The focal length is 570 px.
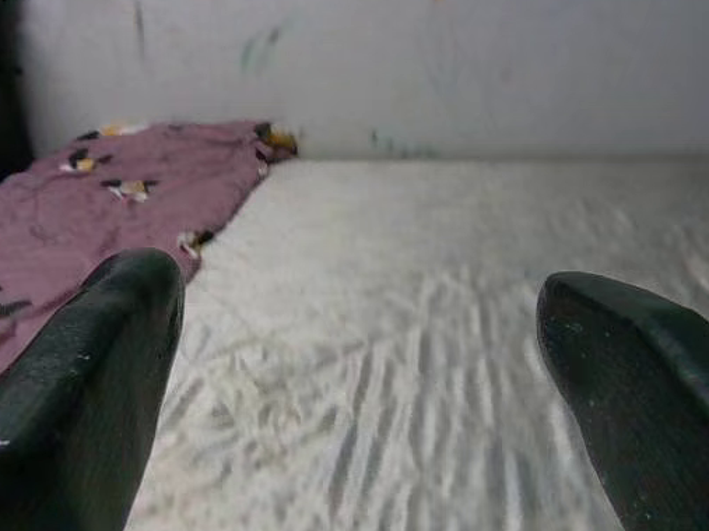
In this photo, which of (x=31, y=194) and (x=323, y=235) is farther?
(x=31, y=194)

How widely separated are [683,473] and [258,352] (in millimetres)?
662

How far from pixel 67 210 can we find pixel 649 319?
1209 millimetres

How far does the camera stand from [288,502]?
503 millimetres

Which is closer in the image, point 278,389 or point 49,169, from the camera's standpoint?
point 278,389

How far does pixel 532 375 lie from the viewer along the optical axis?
653 millimetres

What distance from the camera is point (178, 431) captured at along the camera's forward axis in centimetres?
58.7

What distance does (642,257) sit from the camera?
0.896 meters

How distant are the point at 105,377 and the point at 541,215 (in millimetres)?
1060

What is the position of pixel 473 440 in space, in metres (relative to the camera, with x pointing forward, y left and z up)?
(0.564, -0.114, -0.170)

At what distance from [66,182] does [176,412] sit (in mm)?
861

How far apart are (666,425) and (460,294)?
0.756 meters

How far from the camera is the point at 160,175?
1.260 m

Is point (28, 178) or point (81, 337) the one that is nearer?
point (81, 337)

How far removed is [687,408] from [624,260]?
904 millimetres

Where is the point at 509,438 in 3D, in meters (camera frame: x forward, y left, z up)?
(0.567, -0.150, -0.168)

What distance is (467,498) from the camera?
50.5 centimetres

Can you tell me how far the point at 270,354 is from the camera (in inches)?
27.58

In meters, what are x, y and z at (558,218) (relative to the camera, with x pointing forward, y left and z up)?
(1.038, -0.365, 0.085)

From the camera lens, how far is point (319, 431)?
582 millimetres

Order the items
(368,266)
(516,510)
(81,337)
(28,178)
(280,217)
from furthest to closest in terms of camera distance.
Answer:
(28,178), (280,217), (368,266), (516,510), (81,337)

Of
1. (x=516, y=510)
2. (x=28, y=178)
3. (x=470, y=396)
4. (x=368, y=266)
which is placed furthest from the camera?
(x=28, y=178)

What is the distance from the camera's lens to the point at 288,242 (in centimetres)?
99.6
